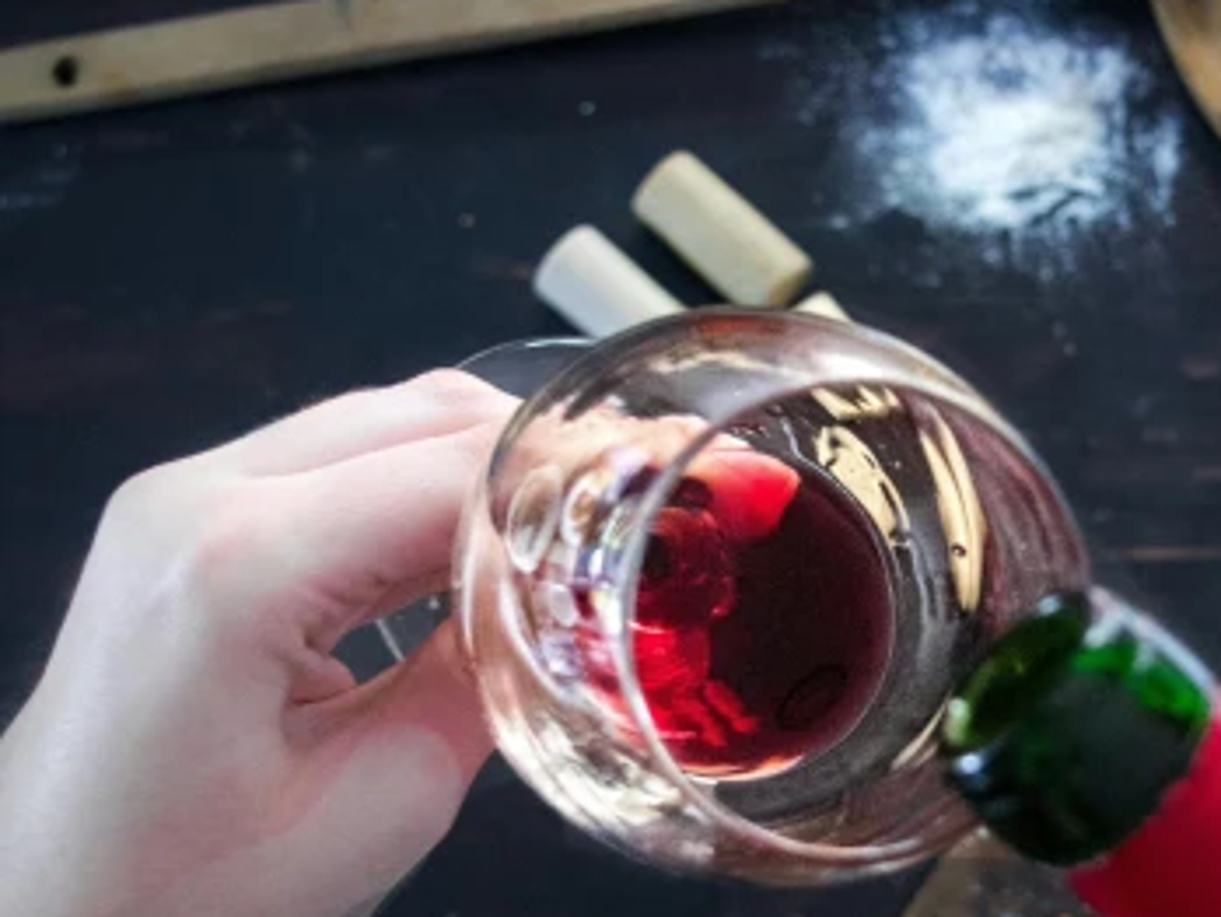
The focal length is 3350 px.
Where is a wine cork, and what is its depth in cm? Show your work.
Pixel: (722, 232)
Edge pixels: (648, 173), (802, 292)
Apparent size = sqrt((802 - 648)^2 + (292 - 173)^2) = 195 px
Physical size ≈ 4.4 cm
Distance from the camera = focal length * physical size / apparent size = 3350 * 4.4 / 195 = 75.6 cm
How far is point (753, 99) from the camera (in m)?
0.770
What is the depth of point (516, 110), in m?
0.774
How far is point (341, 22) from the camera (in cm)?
76.8
